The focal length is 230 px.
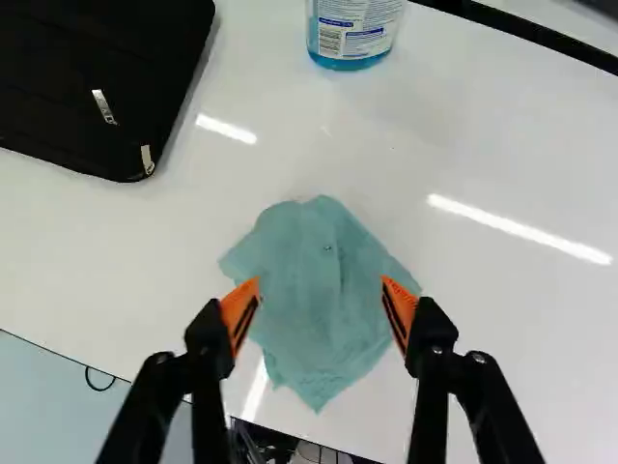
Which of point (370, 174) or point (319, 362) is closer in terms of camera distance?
point (319, 362)

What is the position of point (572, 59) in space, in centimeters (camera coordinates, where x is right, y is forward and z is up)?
(37.0, 31.3, 26.3)

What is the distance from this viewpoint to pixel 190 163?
298 millimetres

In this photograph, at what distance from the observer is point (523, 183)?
30.1cm

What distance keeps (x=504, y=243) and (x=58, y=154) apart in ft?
1.793

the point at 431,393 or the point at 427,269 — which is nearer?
the point at 431,393

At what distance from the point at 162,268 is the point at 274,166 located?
18.5 cm

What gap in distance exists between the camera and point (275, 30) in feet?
1.029

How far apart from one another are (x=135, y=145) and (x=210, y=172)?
8.1 cm

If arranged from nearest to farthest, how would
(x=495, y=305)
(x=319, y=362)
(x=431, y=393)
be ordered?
1. (x=431, y=393)
2. (x=319, y=362)
3. (x=495, y=305)

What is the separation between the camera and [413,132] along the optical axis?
12.01 inches

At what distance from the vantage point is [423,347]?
0.391ft

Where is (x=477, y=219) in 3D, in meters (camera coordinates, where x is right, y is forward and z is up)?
(0.207, 0.297, 0.027)

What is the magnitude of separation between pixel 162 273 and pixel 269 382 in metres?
0.181

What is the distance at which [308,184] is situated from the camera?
29.9 cm

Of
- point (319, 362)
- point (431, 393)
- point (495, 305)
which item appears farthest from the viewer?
point (495, 305)

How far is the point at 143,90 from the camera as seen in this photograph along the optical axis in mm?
261

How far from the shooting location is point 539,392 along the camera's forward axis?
279 mm

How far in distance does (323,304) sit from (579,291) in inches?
13.26

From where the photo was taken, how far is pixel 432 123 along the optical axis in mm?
306

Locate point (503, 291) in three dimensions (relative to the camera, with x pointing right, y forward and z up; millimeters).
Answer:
(235, 289, -64)

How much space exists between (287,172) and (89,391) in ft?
4.879

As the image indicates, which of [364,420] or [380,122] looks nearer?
[364,420]
